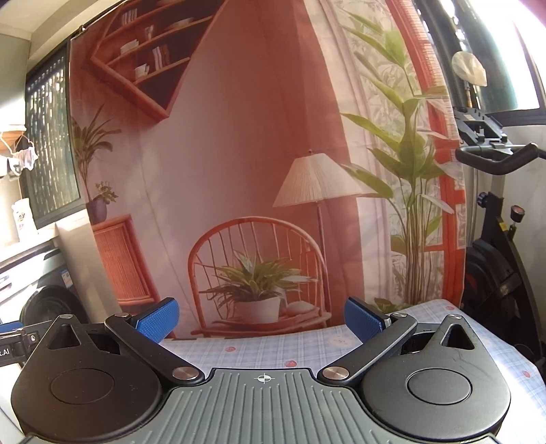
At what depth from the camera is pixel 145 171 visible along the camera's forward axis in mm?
686

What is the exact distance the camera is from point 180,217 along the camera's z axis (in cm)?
71.3

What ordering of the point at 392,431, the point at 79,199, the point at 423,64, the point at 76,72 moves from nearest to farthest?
the point at 392,431 → the point at 423,64 → the point at 76,72 → the point at 79,199

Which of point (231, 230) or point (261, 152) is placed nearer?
point (261, 152)

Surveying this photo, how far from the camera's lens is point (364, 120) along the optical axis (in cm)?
59.2

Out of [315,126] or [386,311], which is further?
[386,311]

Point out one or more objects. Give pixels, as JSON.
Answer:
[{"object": "exercise bike", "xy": [495, 266]}]

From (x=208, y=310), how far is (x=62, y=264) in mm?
1105

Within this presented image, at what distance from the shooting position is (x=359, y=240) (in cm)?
69.1

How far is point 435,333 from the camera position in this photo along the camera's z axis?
0.220 ft

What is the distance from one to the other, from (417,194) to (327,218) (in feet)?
0.930

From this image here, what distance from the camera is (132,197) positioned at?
709mm

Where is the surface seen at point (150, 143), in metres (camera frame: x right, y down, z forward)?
(-0.325, -0.276, 0.662)

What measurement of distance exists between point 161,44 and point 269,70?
35.6 centimetres

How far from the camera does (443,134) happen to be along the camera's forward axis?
1.872 feet

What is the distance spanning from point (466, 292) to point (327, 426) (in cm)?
108.4

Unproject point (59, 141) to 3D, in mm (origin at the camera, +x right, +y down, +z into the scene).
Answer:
(-1450, -692, 1303)

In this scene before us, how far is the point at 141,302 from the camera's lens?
80.7cm
